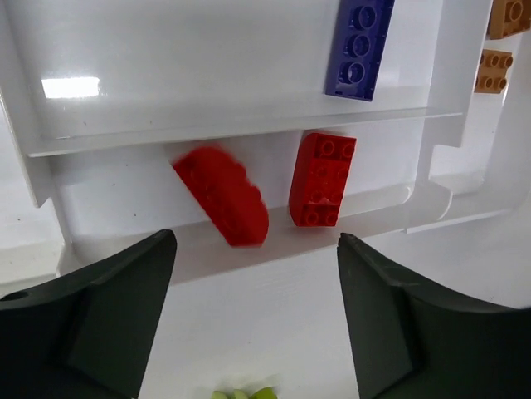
What's the sideways correction so the jaws line up with the purple brick @ (362, 22)? [cm] A rough figure will do. Number only. Use signs: + is right. Answer: +6
How much approach distance remains between the fingertips and the purple brick @ (362, 22)? [cm] A rough figure will do. Number only. Answer: 13
